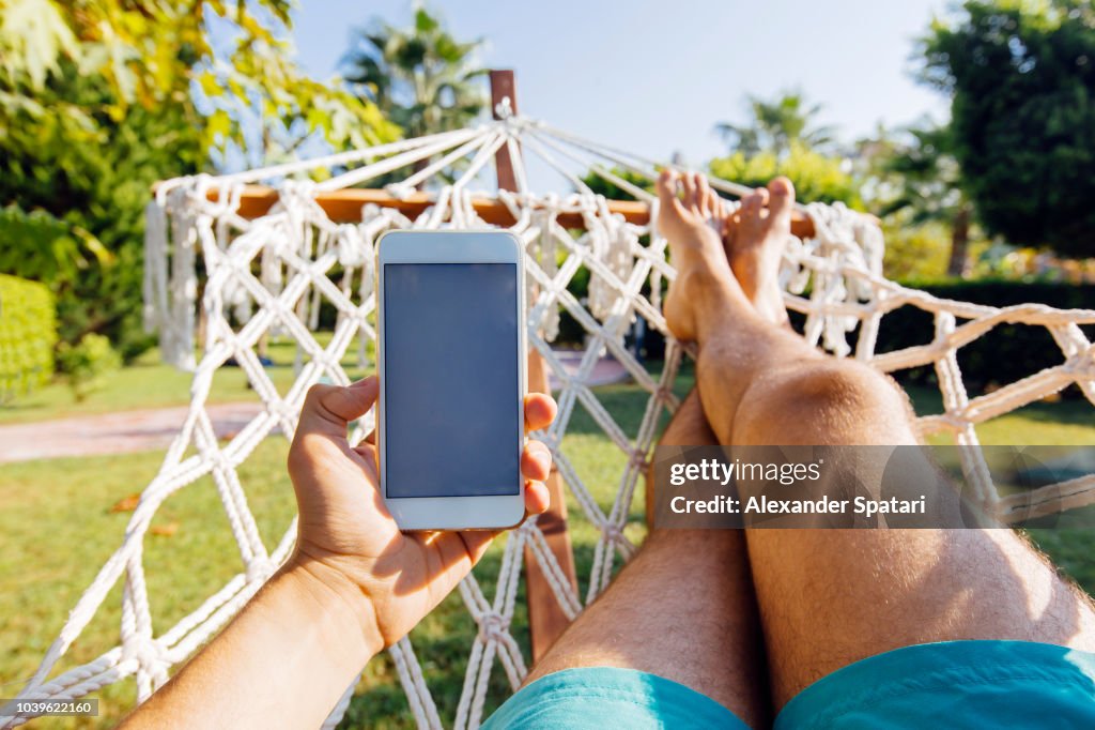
How long is the smartphone at its longest point (centimeters)? A rough figure will do. Just the number.
Answer: 16
How wide is the smartphone where the fingers would close on it (centimeters)? A rough figure will do. Just the number.
Answer: 8
How far from the camera would you say the smartphone is (centimeters)? A rough figure will do. Just the number.
Answer: 42
